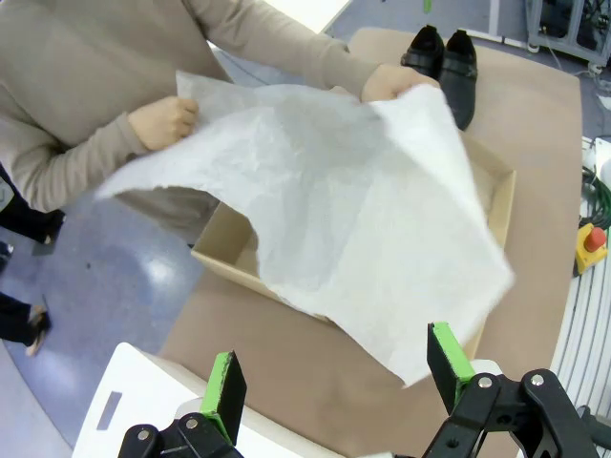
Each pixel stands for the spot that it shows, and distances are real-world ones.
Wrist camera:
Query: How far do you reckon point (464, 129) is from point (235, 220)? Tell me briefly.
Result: 0.46m
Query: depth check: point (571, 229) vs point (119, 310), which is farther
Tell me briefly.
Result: The farther one is point (119, 310).
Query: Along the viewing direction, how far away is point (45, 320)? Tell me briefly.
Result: Approximately 1.95m.
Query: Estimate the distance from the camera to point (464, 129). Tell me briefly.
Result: The camera is 0.59m from point (464, 129).
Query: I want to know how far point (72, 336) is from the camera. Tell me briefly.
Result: Around 1.82m.
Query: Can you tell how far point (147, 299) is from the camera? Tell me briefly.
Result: Around 1.76m.
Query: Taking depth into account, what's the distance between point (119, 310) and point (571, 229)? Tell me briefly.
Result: Best guess: 2.07m.
